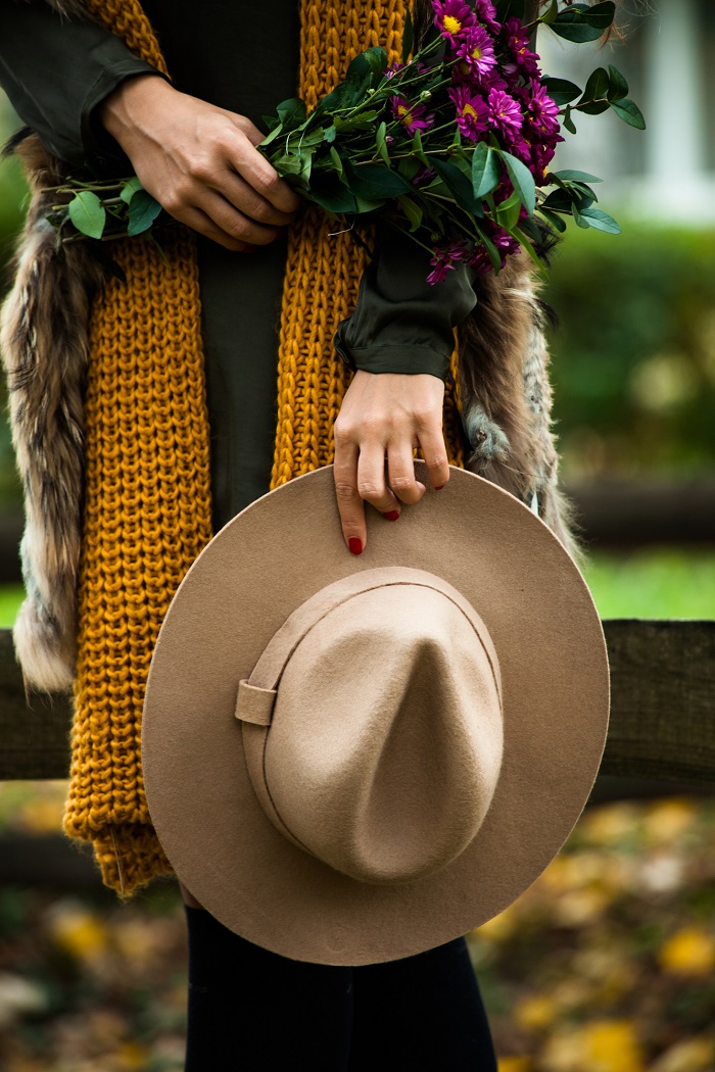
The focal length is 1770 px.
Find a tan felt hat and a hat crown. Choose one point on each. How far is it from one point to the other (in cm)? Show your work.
Tan felt hat: at (374, 720), depth ≈ 119.1 cm
Hat crown: at (384, 727), depth ≈ 119.3 cm
Gap in the image plane ≈ 0.8 cm
Depth gap = 119.3 - 119.1 = 0.2 cm
Straight-line distance = sqrt(gap in the image plane^2 + depth gap^2) = sqrt(0.8^2 + 0.2^2) = 0.8 cm
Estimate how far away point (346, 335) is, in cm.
128.7
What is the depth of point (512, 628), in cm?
129.9
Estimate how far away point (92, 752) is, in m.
1.338
